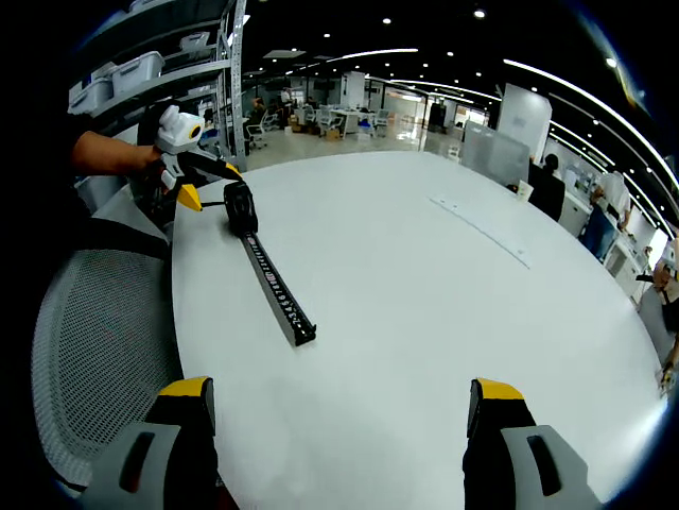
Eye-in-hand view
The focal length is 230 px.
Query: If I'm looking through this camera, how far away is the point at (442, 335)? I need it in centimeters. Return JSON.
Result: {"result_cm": 23.5}
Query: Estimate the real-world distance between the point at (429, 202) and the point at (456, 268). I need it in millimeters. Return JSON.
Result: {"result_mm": 213}
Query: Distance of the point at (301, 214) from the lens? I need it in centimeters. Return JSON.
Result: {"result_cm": 40.2}
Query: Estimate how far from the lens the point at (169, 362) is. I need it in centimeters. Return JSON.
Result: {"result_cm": 19.4}
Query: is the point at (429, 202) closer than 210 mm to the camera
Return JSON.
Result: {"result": false}
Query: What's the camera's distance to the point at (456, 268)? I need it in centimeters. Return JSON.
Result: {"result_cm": 31.5}
